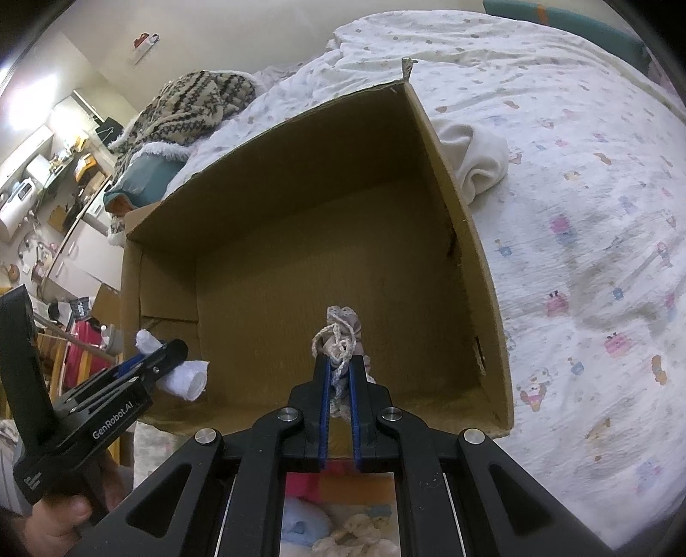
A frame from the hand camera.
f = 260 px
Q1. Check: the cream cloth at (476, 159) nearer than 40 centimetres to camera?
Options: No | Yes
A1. Yes

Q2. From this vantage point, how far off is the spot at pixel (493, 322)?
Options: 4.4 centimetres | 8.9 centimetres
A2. 8.9 centimetres

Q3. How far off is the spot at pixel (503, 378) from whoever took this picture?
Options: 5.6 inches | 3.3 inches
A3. 3.3 inches

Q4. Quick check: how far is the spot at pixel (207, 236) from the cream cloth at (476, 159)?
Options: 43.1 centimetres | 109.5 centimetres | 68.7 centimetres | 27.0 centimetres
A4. 27.0 centimetres

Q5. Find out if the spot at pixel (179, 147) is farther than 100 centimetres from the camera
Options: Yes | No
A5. No

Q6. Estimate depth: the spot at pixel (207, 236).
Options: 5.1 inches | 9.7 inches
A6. 9.7 inches

